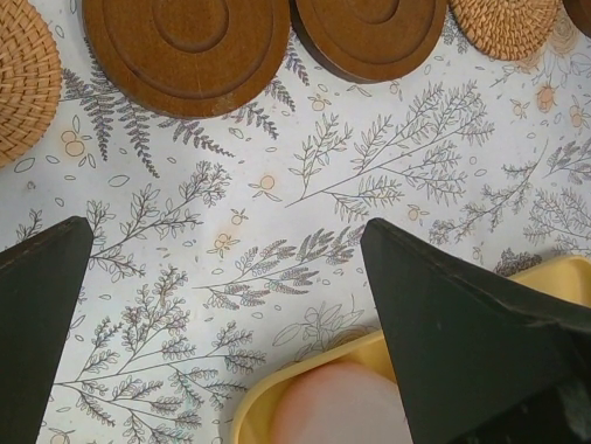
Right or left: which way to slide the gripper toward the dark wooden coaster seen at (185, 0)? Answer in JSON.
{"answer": "left"}
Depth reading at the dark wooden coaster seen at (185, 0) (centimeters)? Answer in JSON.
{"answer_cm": 23.4}
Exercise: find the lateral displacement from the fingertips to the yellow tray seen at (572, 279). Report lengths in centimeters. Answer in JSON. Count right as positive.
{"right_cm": 26.4}
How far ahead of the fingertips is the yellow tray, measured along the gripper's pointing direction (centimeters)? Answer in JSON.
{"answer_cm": 7.5}
